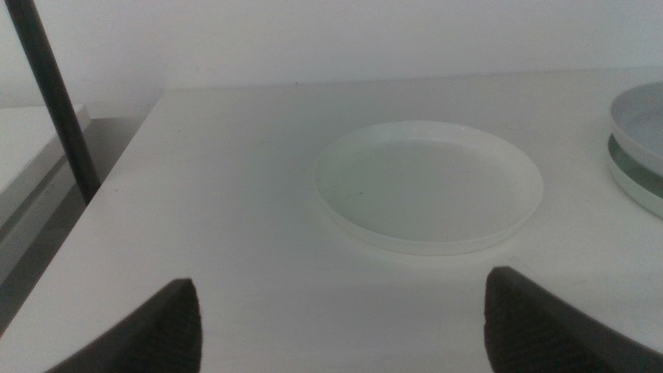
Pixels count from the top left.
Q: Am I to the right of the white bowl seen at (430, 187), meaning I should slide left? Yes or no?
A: No
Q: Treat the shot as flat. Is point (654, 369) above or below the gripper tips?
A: Below
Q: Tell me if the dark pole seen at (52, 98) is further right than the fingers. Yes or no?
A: No
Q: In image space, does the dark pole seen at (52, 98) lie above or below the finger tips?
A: Above
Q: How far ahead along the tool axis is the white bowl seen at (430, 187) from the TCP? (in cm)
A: About 27.6 centimeters
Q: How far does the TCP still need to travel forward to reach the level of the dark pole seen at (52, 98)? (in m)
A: About 0.306 meters
